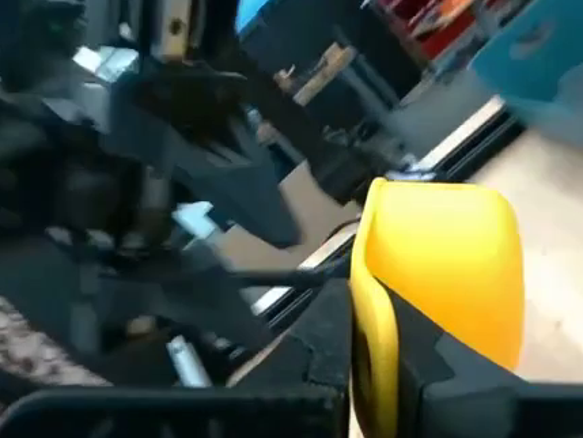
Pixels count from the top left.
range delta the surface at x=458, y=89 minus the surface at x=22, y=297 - 333.7 centimetres
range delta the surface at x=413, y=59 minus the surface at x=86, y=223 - 357.2 centimetres
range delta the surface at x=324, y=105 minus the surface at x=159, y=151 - 292.1 centimetres
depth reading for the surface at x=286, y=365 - 6.3 centimetres
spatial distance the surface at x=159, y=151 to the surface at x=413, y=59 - 400.9 centimetres
